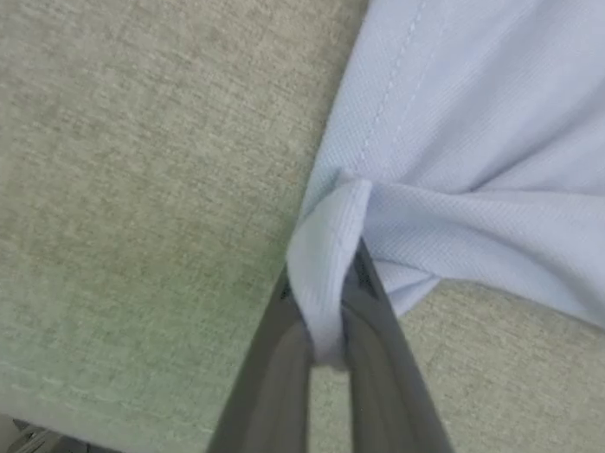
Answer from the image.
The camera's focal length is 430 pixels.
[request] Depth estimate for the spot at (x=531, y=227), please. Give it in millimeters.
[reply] 112
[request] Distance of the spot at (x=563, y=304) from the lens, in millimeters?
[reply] 126
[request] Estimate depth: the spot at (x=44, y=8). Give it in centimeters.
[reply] 8.9
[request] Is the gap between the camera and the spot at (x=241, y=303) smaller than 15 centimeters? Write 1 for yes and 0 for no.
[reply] 1
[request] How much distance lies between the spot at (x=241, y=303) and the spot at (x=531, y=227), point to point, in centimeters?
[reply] 8.0
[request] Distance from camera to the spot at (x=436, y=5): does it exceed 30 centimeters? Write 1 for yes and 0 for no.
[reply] 0
